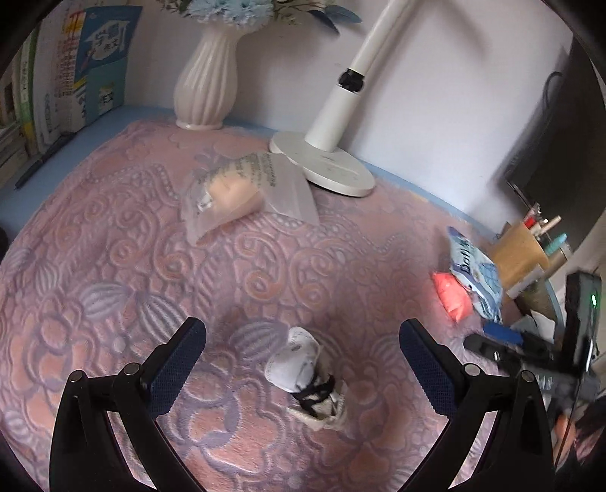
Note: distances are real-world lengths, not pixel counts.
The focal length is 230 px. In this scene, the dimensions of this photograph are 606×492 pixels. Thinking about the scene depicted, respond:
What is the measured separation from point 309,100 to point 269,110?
7.0 cm

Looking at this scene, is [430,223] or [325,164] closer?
[325,164]

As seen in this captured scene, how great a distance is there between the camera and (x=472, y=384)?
51mm

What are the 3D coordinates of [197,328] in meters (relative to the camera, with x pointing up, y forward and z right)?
(-0.034, 0.093, -0.046)

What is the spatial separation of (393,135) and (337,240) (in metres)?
0.304

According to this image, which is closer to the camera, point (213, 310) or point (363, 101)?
point (213, 310)

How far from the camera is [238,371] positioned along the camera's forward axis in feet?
0.375

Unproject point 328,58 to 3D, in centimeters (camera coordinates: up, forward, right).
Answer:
(31.1, 27.3, 4.4)

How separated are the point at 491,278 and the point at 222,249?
28.5cm

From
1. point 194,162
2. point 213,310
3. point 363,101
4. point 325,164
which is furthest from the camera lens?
point 363,101

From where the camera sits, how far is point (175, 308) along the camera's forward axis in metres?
0.121

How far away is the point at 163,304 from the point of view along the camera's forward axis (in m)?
0.118

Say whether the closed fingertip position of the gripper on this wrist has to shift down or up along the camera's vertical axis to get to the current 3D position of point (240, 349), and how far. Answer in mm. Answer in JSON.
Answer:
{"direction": "down", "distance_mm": 21}

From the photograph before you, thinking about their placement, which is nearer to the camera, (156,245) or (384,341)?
(156,245)

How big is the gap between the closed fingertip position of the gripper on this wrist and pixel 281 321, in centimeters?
2.0

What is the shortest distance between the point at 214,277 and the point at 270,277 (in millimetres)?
40

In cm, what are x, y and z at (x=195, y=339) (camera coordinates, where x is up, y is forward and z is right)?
(-3.8, 9.0, -4.6)

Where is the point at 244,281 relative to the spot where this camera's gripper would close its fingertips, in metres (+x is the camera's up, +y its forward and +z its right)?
(0.015, 0.022, -0.037)

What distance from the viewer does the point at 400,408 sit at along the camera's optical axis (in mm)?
128

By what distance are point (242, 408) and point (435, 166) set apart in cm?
53.4

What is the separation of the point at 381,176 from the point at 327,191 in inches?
7.16

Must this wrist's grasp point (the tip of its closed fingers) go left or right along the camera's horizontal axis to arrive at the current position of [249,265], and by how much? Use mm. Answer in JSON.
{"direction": "left", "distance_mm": 36}

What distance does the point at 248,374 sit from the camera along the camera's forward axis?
4.55 inches

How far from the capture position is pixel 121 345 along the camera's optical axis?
91mm

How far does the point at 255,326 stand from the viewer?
13.6 centimetres

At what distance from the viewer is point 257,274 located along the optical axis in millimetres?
159

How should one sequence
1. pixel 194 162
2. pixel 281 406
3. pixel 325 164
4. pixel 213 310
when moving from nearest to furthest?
pixel 281 406 → pixel 213 310 → pixel 194 162 → pixel 325 164
